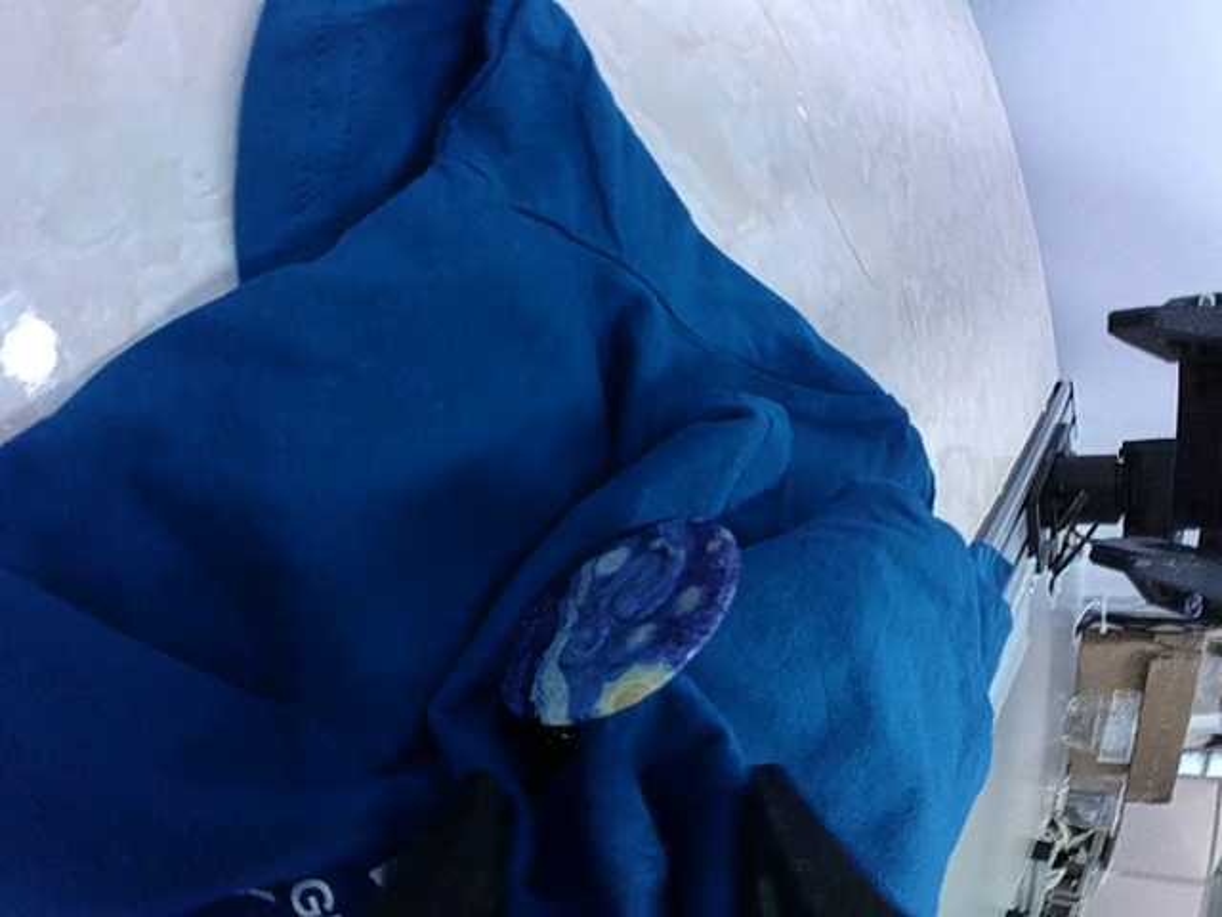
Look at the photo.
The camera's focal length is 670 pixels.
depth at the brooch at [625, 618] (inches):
4
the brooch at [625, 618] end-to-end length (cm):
4
